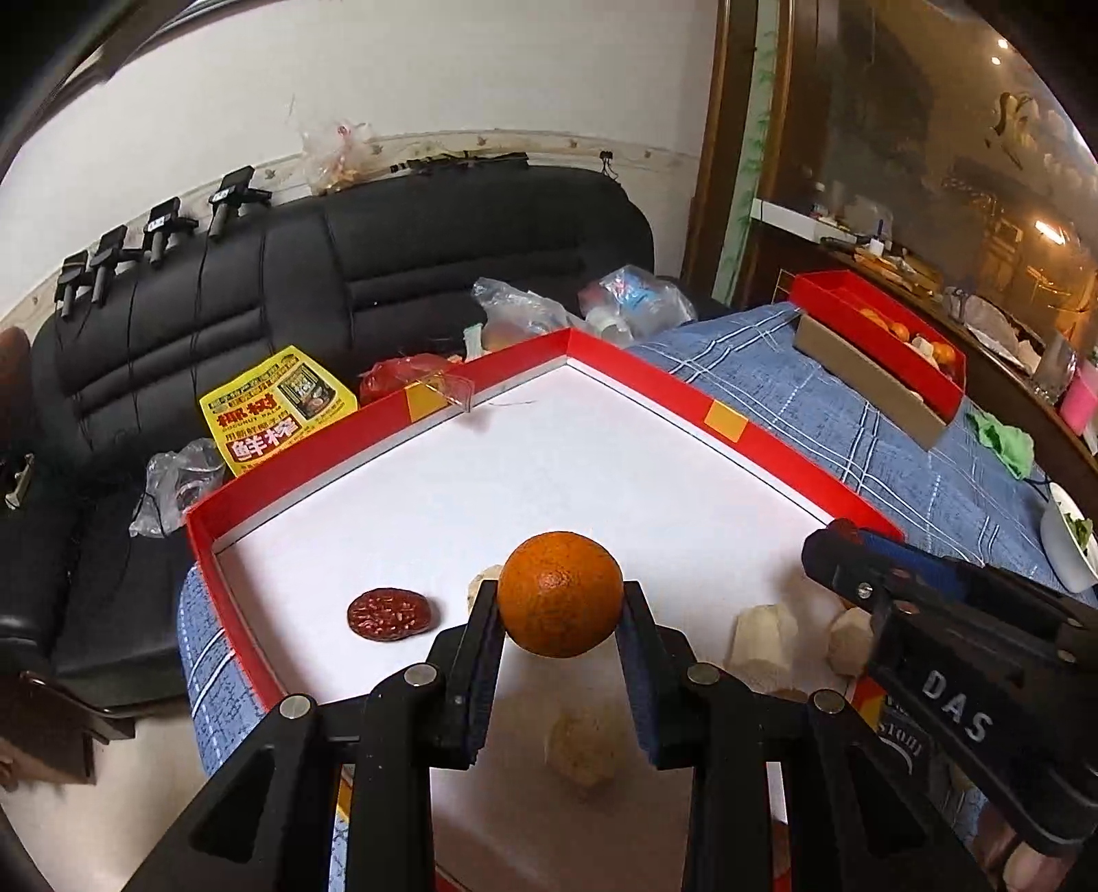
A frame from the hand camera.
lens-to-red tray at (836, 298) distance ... 34.9 cm
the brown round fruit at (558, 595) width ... 3.1 cm
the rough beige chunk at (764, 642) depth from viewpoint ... 13.8 cm
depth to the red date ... 13.3 cm
